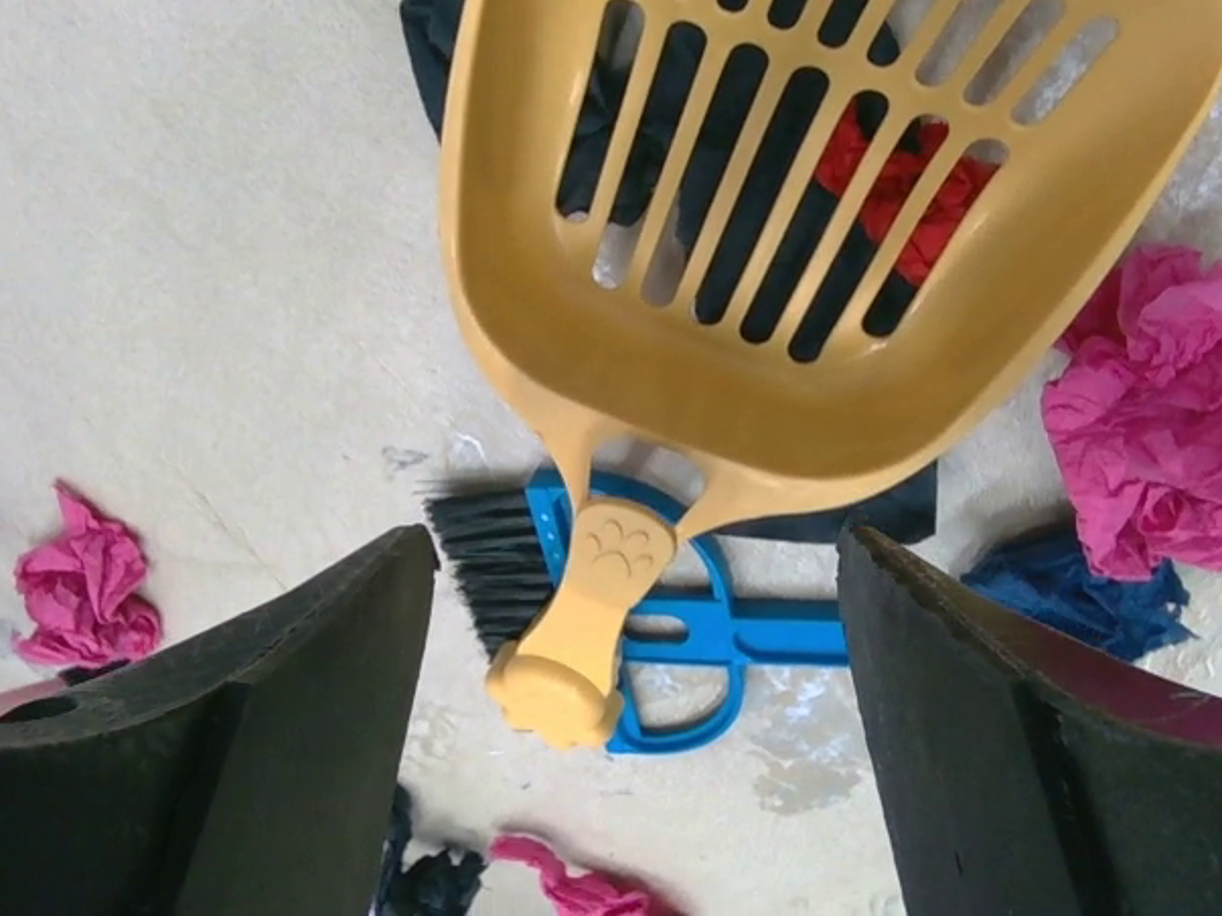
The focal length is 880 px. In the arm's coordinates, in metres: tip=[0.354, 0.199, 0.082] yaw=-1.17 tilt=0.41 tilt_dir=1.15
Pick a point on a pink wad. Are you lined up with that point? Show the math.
Pink wad: at (1206, 434)
Where the gripper would land: (687, 474)
Error right in the image ≈ 0.089 m
Error up in the image ≈ 0.025 m
Image right, in the arm's axes = (cos(yaw), sin(yaw)) = (cos(-1.17), sin(-1.17)) = (0.390, -0.921)
Image up, in the arm's axes = (-sin(yaw), cos(yaw)) = (0.921, 0.390)
Move = error right * image right + error up * image up = 0.089 * (0.390, -0.921) + 0.025 * (0.921, 0.390) = (0.058, -0.072) m
Goal = tip + move = (0.354, 0.199) + (0.058, -0.072) = (0.412, 0.127) m
Distance to move = sqrt(0.058^2 + (-0.072)^2) = 0.092 m
Lined up (within 0.02 m)? 0.092 >= 0.02, so no
